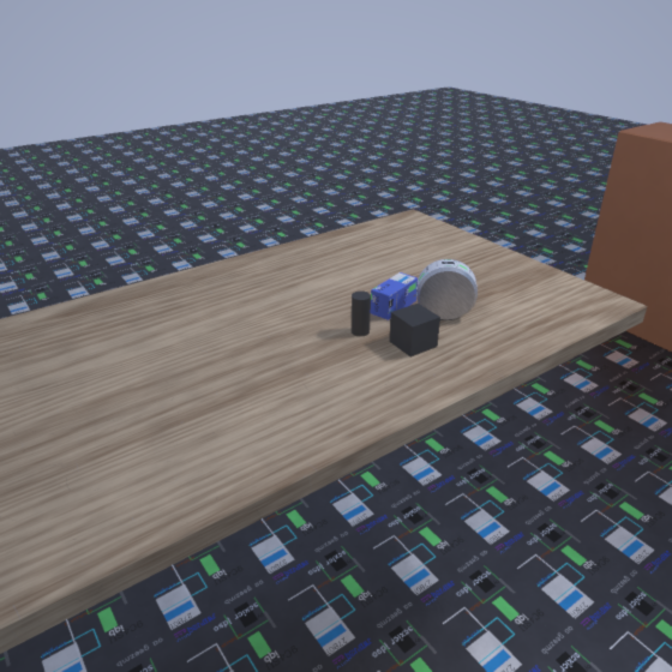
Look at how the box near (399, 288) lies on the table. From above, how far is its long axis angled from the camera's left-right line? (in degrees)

51

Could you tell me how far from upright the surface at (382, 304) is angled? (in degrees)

0

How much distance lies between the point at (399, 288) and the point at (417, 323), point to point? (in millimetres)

112

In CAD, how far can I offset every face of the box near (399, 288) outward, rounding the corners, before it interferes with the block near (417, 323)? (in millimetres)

47

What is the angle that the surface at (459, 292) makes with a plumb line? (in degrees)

0

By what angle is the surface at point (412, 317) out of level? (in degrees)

1

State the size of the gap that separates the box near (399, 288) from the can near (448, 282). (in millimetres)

14

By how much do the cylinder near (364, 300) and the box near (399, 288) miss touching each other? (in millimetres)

38

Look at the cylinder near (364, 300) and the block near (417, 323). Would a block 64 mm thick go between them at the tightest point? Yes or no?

no

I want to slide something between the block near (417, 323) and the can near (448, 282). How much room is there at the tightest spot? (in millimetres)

33

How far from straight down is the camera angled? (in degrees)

59

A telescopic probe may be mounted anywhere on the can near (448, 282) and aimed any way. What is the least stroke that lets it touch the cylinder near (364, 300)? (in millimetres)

75

